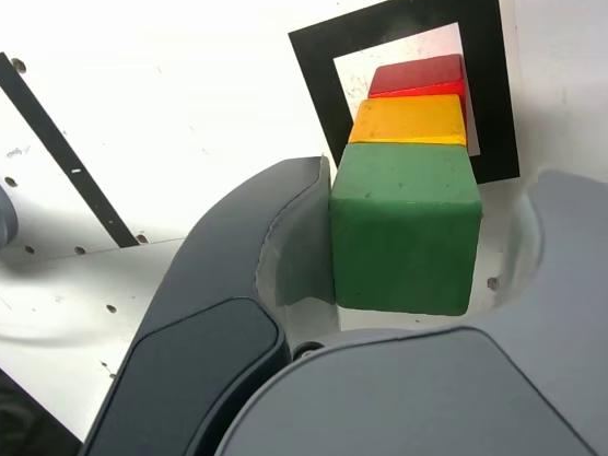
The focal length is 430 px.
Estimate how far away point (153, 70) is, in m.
0.24
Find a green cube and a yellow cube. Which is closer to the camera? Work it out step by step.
Green cube: pixel (405, 199), depth ≈ 11.4 cm
Yellow cube: pixel (411, 118), depth ≈ 15.7 cm
Comparison: 11.4 < 15.7
Answer: green cube
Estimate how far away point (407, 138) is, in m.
0.14
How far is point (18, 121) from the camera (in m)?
0.28
